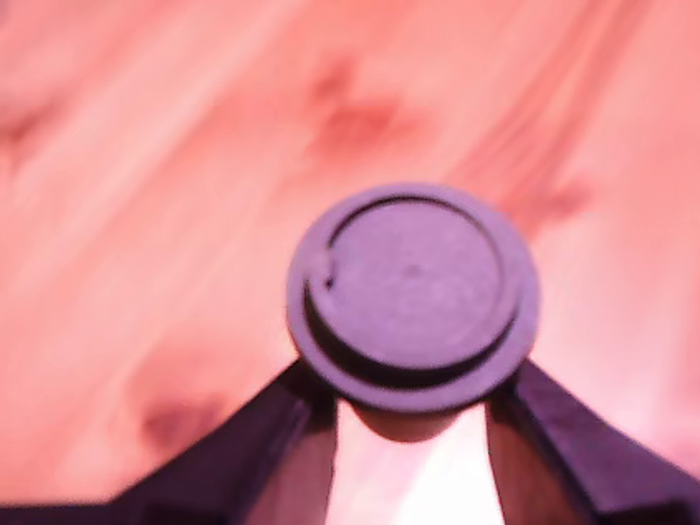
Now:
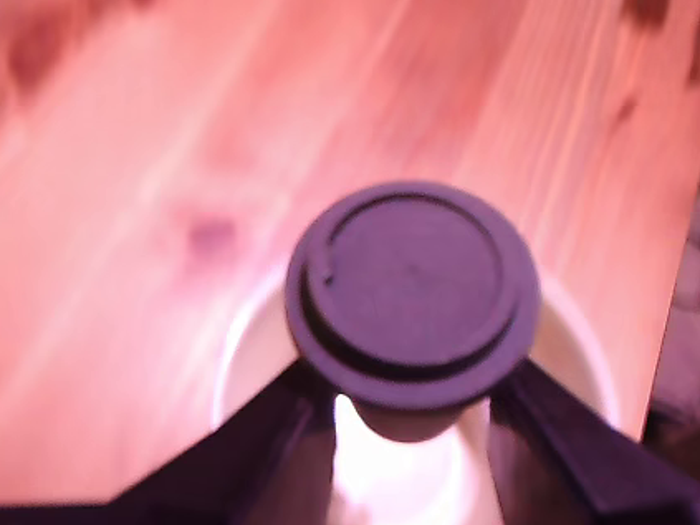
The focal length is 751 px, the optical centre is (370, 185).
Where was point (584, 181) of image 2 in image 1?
out of view
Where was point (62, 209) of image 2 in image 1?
hidden
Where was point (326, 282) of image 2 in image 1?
moved
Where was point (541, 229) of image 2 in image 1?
out of view
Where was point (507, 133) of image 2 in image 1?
out of view
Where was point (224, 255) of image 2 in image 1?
out of view
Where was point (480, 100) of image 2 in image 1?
out of view
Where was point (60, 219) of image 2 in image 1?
hidden
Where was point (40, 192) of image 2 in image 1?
hidden
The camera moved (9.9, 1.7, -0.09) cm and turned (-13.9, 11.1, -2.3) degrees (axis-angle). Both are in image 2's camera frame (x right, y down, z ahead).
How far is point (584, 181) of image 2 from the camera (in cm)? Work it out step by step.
Same point in image 1: out of view, so can't triangulate
Depth ≈ 27.6 cm
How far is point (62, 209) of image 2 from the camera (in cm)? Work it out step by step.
Same point in image 1: hidden, so can't triangulate
Depth ≈ 23.8 cm
